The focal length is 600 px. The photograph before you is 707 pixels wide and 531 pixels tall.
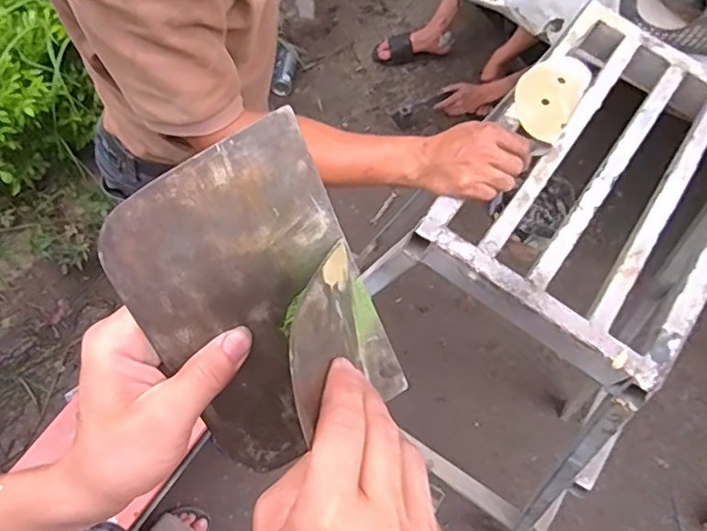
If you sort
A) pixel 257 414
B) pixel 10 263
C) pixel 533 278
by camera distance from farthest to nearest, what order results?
pixel 10 263 > pixel 533 278 > pixel 257 414

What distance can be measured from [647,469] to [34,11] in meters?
1.85

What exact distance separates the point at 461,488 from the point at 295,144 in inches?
44.85

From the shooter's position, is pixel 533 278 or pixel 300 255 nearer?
pixel 300 255

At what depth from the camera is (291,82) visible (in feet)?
6.43

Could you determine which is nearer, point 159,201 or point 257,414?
point 159,201

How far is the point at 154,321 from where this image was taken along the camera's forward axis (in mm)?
295

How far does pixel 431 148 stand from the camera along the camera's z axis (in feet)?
2.26

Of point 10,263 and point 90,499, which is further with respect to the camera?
point 10,263

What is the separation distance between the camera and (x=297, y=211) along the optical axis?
31.2 centimetres

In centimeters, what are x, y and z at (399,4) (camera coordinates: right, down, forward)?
(15.0, -94.0, 228.3)

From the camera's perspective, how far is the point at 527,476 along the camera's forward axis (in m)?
1.55

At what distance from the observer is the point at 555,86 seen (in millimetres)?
763

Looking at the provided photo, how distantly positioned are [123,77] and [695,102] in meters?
0.69

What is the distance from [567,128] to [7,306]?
1412 mm

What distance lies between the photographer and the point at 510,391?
163.5cm

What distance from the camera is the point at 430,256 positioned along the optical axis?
0.68 metres

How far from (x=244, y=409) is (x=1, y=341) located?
144.9 cm

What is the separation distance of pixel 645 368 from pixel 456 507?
0.97 metres

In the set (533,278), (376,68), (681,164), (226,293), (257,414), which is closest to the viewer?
(226,293)

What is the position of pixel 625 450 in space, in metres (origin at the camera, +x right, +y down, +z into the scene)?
(0.679, 0.475, 1.614)

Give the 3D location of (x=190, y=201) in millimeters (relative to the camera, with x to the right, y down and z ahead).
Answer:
(-80, -31, 282)

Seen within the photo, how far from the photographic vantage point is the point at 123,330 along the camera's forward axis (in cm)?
28.7
